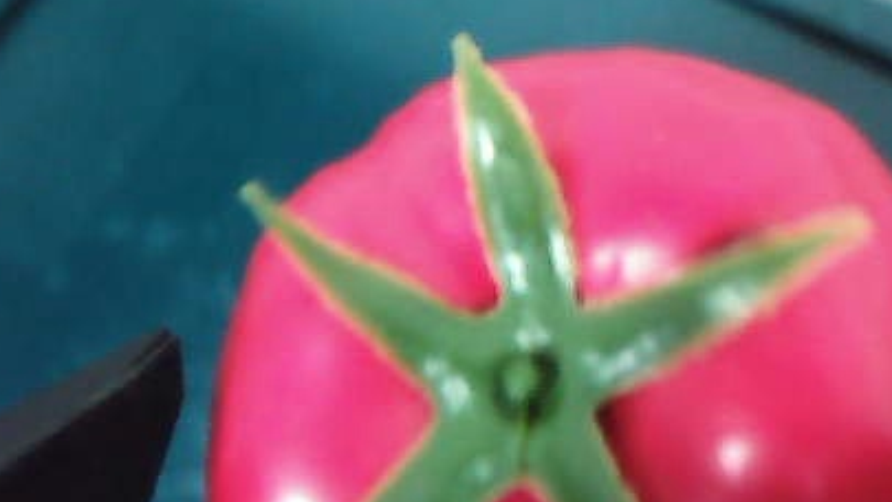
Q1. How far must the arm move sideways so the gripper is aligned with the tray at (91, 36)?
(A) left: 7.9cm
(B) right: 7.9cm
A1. A

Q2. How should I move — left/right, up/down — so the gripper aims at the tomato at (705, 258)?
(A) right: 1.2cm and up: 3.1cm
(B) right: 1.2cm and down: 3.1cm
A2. A

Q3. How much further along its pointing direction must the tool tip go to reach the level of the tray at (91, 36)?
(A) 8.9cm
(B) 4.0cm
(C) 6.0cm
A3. C

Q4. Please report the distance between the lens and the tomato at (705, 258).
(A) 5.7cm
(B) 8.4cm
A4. B

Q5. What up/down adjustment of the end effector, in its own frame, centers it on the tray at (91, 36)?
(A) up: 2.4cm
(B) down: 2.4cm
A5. A

